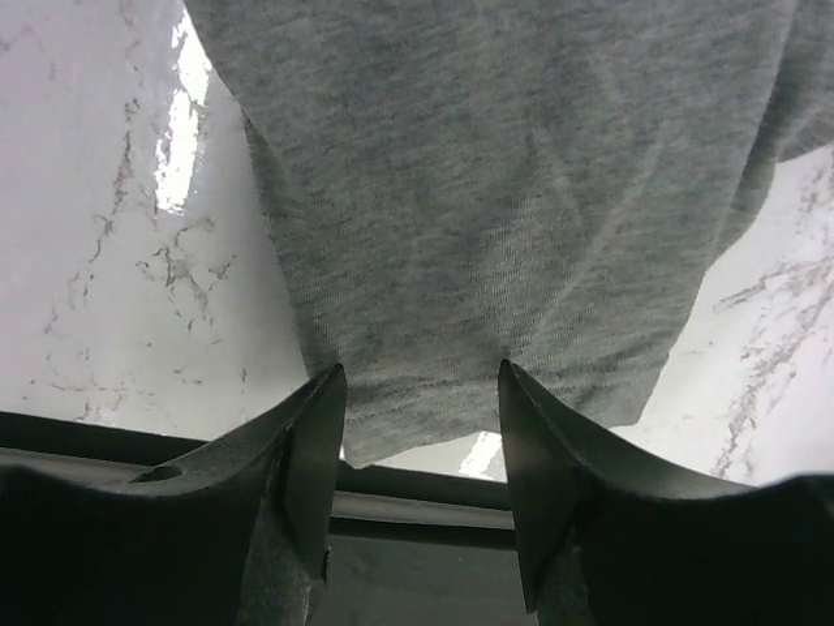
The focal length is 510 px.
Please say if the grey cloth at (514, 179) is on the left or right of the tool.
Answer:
Right.
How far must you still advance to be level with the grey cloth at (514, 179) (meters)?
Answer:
Approximately 0.022 m.
